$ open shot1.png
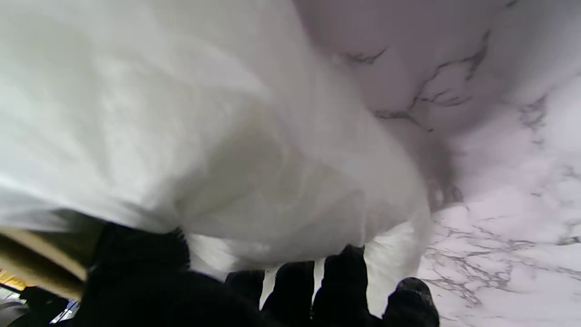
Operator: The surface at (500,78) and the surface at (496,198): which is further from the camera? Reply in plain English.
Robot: The surface at (496,198) lies farther out.
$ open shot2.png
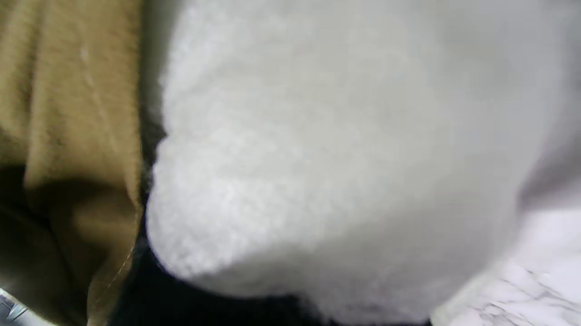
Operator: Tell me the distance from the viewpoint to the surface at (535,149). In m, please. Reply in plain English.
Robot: It's about 0.080 meters away.
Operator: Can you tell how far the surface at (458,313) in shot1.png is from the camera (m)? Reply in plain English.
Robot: Around 0.289 meters.
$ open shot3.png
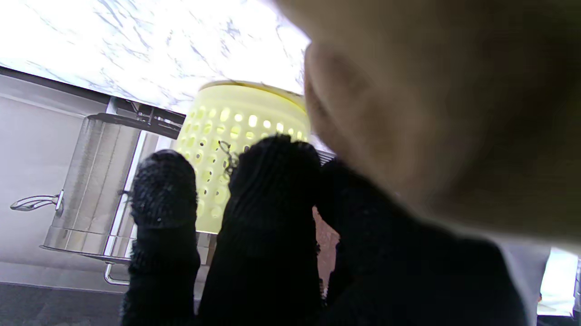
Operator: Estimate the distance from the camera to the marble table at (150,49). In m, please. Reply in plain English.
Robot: Depth: 0.249 meters.
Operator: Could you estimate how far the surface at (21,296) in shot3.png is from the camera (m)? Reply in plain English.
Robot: Looks like 0.373 meters.
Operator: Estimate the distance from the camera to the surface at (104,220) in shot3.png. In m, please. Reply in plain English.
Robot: The camera is 0.439 meters from the surface at (104,220) in shot3.png.
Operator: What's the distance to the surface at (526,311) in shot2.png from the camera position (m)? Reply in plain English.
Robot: Its depth is about 0.142 meters.
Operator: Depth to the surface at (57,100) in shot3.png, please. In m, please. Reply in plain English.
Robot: It's about 0.412 meters away.
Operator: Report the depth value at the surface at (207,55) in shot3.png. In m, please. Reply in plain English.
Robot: 0.244 meters.
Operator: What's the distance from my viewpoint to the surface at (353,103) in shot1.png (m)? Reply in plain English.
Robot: 0.120 meters or so.
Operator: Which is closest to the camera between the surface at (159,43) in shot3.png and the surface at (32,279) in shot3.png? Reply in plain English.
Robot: Should be the surface at (159,43) in shot3.png.
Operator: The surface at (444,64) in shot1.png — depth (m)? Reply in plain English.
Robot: Approximately 0.110 meters.
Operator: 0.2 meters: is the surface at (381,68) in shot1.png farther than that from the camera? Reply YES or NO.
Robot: NO
